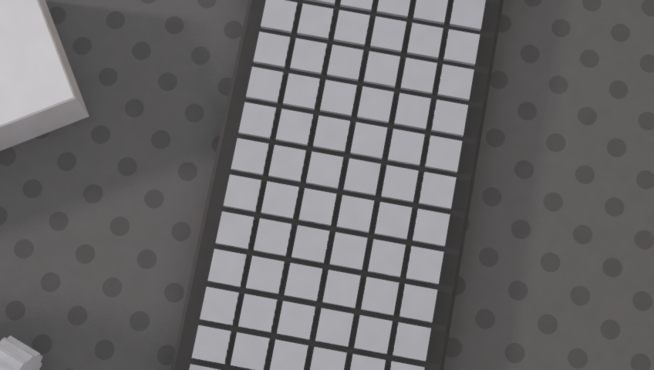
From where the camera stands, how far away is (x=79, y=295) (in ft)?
1.926

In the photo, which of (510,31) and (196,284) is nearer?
(196,284)

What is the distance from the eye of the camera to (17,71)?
57.5 centimetres

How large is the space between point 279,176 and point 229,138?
0.033 metres

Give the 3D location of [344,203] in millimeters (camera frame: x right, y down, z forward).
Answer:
(9, 9, 580)

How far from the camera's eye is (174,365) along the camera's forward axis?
1.857ft

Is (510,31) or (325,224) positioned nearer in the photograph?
(325,224)

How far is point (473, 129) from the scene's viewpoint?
0.591 metres

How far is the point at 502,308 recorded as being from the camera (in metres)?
0.586

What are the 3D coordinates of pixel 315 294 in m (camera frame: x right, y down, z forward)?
(-0.006, 0.053, 0.570)

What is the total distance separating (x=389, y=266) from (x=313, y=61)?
0.111 metres

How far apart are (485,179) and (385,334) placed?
9.8 centimetres

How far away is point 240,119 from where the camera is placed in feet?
1.941

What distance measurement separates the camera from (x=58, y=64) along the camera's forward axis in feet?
1.889

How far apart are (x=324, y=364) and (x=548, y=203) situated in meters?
0.142

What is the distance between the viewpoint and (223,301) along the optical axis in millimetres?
569

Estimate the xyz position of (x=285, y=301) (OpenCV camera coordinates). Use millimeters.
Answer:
(-20, 57, 572)

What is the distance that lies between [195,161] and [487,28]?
16.5 cm

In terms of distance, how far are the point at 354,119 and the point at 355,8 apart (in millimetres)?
59

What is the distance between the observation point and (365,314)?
22.49 inches
